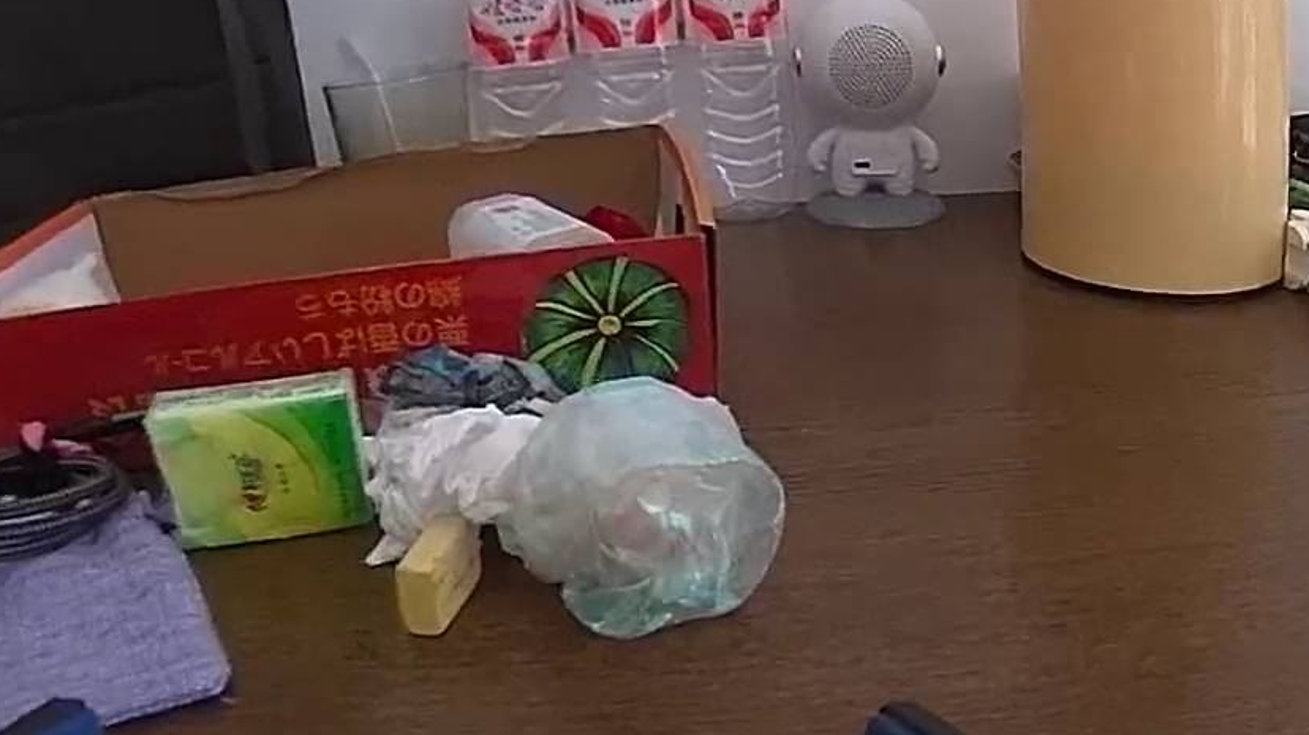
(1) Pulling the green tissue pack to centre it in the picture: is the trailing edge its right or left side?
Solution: Left.
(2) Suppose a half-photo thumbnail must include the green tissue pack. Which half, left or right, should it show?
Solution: Left.
